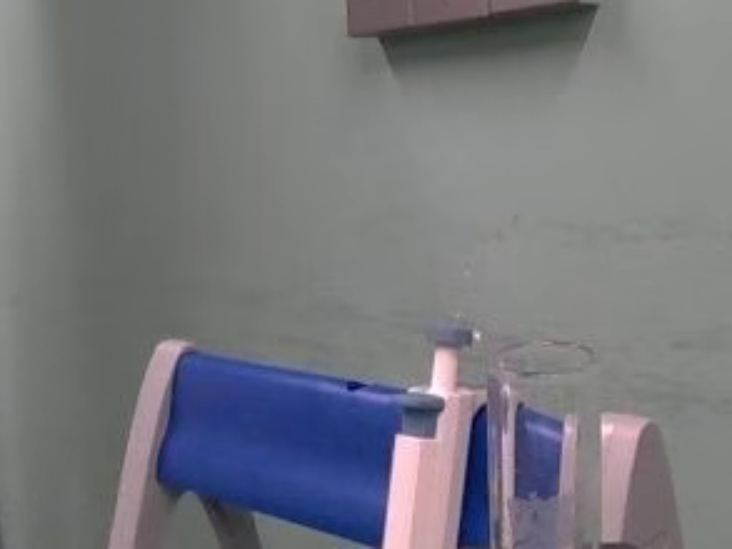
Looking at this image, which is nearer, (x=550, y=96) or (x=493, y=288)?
(x=550, y=96)

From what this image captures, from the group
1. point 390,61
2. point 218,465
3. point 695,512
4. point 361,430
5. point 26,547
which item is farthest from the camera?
point 26,547

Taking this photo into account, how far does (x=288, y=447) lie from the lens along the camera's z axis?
0.484 m

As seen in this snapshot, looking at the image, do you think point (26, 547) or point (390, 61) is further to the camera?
point (26, 547)

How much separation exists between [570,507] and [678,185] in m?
0.660

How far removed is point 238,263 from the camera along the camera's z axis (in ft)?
3.898

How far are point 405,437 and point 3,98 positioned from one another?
1.335 meters

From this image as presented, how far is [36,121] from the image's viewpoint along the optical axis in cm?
149.5

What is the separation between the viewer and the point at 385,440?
443 mm

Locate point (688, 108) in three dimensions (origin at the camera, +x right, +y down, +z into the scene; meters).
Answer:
(0.254, -0.131, 0.747)

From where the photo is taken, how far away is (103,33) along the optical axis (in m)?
1.339

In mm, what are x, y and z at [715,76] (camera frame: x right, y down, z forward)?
(270, -153, 728)

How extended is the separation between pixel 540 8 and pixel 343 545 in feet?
2.037

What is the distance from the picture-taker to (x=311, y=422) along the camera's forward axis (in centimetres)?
47.6

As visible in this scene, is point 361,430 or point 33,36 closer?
point 361,430

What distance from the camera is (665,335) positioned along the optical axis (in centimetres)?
78.8

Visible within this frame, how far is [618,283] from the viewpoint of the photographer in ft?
2.671

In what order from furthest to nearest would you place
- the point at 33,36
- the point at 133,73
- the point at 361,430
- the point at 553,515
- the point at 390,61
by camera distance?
1. the point at 33,36
2. the point at 133,73
3. the point at 390,61
4. the point at 361,430
5. the point at 553,515

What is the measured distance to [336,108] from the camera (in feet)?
3.395

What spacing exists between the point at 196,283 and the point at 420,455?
2.944ft

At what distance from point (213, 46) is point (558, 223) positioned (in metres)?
0.520

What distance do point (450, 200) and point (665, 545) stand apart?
58.8 cm

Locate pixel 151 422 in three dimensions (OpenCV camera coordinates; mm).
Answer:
(-113, 79, 546)
